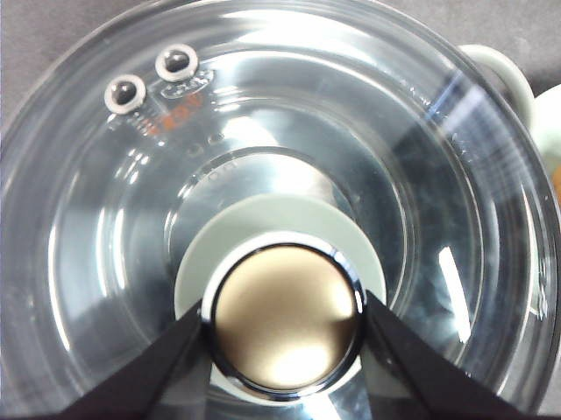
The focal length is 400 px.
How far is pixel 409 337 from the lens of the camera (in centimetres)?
9.6

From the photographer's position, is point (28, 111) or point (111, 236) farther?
point (111, 236)

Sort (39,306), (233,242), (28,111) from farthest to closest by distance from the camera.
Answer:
(39,306) > (28,111) > (233,242)

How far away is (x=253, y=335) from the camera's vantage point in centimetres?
10.6

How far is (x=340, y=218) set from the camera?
139 millimetres

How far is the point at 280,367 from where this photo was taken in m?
0.108

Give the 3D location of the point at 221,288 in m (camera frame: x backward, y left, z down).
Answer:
(-0.106, 0.019, 0.021)

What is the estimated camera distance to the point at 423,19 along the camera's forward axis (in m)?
0.326

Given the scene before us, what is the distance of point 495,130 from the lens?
178mm

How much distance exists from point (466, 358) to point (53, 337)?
0.193 m

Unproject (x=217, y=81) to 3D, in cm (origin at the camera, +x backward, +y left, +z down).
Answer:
(-19.0, 3.5, -6.1)

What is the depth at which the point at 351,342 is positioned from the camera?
10.7cm

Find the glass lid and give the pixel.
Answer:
(288,131)

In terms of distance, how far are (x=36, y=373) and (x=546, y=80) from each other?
0.406 m

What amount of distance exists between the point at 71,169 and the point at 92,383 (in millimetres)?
99

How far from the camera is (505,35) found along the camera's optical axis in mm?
333

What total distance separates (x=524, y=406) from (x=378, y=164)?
15.3 centimetres

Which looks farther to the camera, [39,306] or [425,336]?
[425,336]
